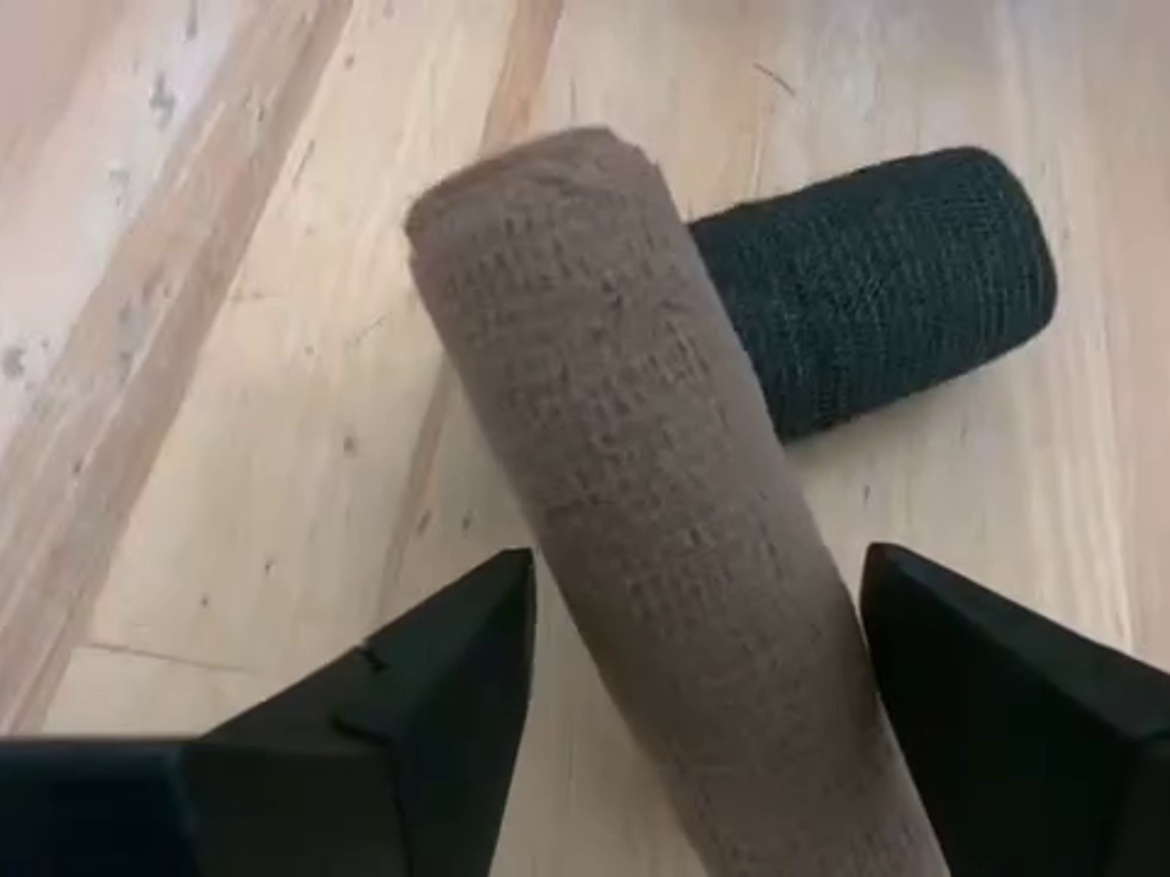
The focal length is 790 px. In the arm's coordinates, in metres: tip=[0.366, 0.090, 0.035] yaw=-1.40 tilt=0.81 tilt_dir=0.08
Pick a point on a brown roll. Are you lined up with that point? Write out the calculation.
Brown roll: at (571, 300)
Where the gripper would land, going straight down: (696, 578)
Error right in the image ~ -0.020 m
Error up in the image ~ 0.018 m
Image right, in the arm's axes = (cos(yaw), sin(yaw)) = (cos(-1.40), sin(-1.40)) = (0.170, -0.985)
Image up, in the arm's axes = (-sin(yaw), cos(yaw)) = (0.985, 0.170)
Move = error right * image right + error up * image up = -0.020 * (0.170, -0.985) + 0.018 * (0.985, 0.170) = (0.014, 0.023) m
New position = tip + move = (0.366, 0.090) + (0.014, 0.023) = (0.380, 0.113) m
Length of the move = sqrt(0.014**2 + 0.023**2) = 0.027 m
Lined up (within 0.02 m)? 0.027 >= 0.02, so no
